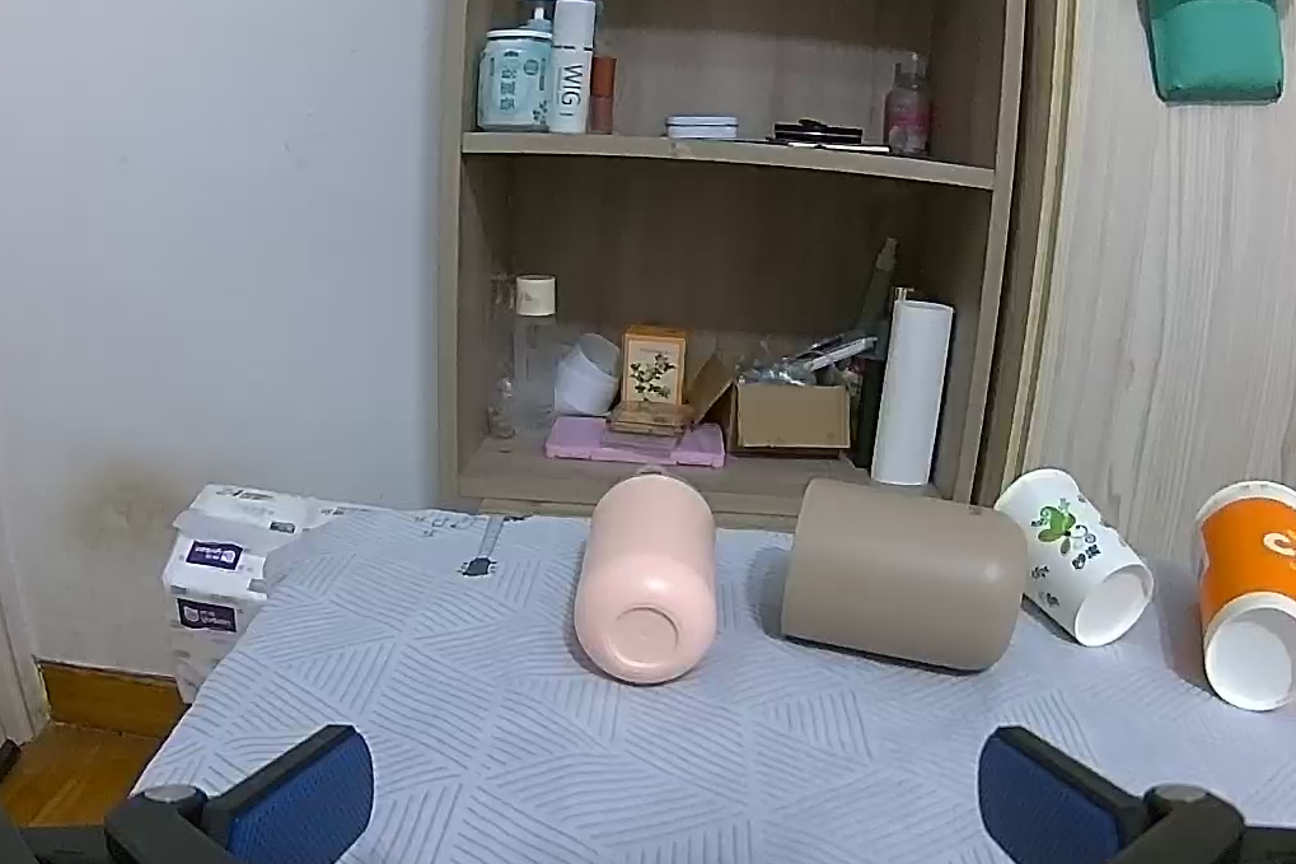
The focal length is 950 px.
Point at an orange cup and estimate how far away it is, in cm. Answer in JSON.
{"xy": [1259, 594], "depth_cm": 39.2}
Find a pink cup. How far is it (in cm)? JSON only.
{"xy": [646, 584], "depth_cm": 38.1}
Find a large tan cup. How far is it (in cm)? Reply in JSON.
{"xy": [898, 577], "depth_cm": 40.3}
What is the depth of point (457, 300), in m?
0.801
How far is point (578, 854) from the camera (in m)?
0.294
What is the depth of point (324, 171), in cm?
108.8
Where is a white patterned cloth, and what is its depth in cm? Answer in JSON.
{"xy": [602, 784], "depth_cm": 32.9}
